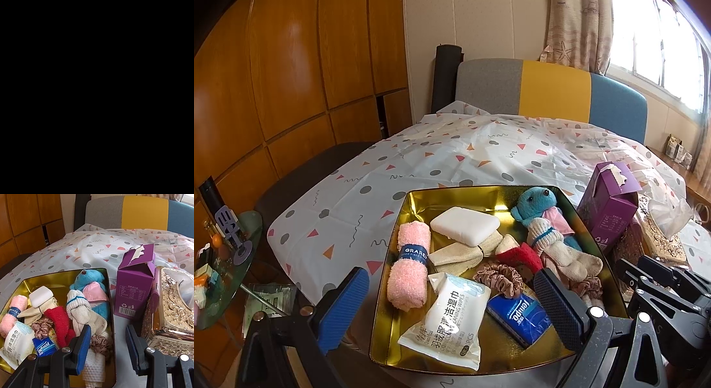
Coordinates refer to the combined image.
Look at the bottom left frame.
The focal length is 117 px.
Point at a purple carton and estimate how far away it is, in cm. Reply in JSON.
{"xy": [135, 285], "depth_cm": 18.8}
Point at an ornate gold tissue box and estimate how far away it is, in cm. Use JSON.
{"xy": [182, 316], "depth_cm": 12.8}
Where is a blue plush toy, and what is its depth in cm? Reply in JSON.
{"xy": [91, 280], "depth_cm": 26.4}
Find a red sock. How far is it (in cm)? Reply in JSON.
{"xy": [59, 323], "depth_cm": 19.3}
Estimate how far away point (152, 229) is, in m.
0.761
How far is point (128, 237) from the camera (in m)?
0.639
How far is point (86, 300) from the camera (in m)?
0.242
